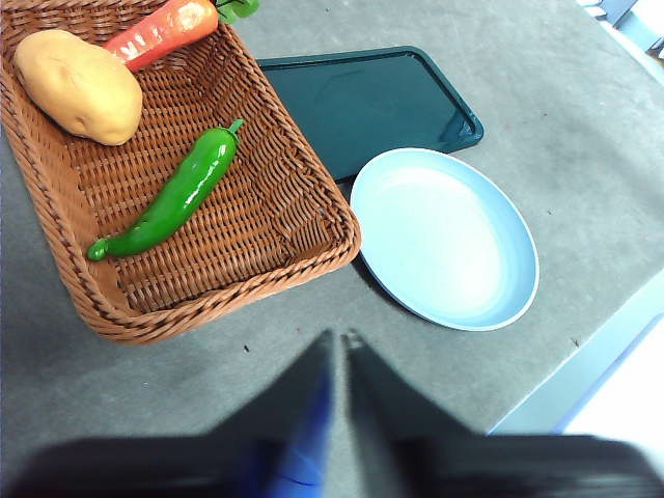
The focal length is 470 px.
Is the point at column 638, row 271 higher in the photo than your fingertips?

yes

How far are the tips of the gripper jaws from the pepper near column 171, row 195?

0.262 meters

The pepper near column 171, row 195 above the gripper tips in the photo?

yes

